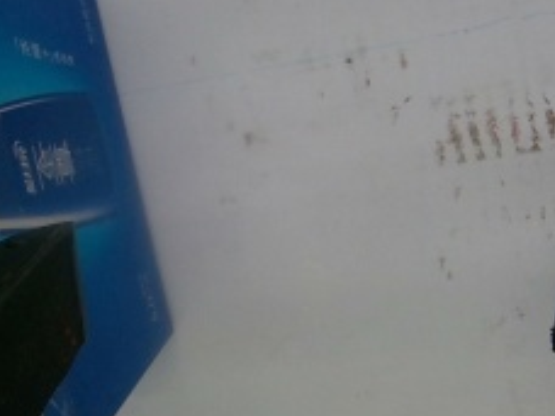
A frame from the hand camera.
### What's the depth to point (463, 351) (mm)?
345

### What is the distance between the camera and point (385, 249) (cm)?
33.6

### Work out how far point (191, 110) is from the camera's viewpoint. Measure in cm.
32.8

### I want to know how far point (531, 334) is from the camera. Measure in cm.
34.1

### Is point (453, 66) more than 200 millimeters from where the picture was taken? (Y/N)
Y

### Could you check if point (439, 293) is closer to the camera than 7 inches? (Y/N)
N

